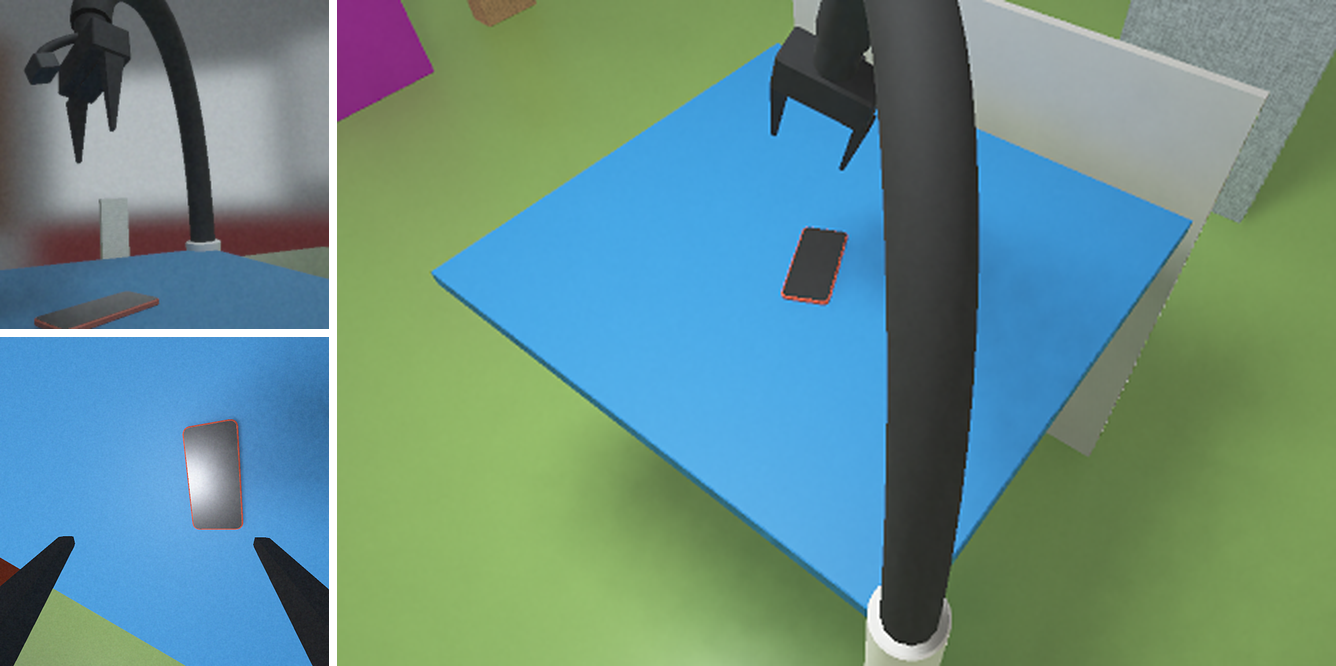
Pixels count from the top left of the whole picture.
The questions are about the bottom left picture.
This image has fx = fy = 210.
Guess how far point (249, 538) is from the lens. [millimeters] 306 millimeters.
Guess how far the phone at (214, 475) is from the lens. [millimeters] 291 millimeters.
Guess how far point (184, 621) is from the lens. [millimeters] 385 millimeters.
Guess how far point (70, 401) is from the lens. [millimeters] 339 millimeters.
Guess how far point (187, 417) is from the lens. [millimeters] 289 millimeters.
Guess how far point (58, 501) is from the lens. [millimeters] 405 millimeters.
